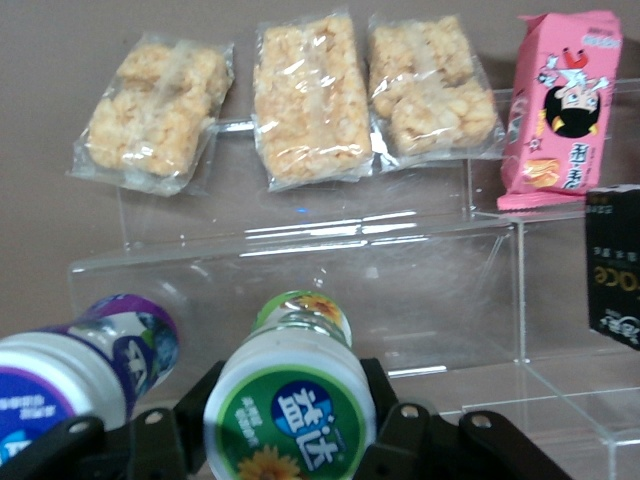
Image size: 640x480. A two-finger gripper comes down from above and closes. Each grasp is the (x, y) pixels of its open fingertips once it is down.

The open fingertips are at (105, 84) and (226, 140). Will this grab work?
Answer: Yes

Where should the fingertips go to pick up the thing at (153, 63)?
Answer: [[101, 88], [233, 129]]

